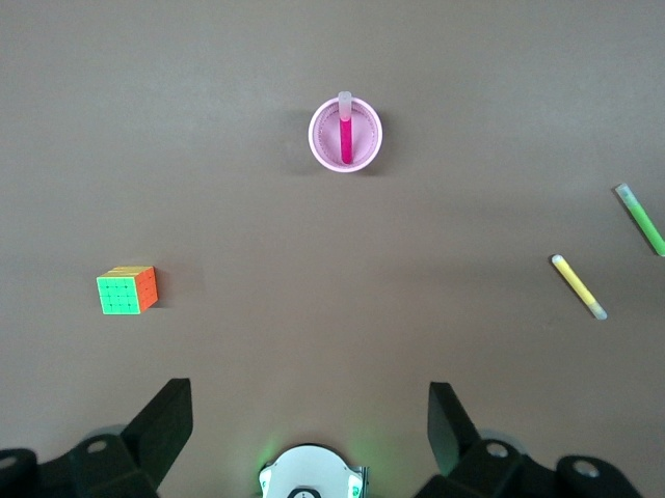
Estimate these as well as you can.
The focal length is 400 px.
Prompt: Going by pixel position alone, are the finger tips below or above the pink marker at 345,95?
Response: below

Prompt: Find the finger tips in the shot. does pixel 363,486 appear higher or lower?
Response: lower

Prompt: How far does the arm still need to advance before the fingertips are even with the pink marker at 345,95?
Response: about 31.9 cm

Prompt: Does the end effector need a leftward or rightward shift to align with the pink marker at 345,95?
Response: right

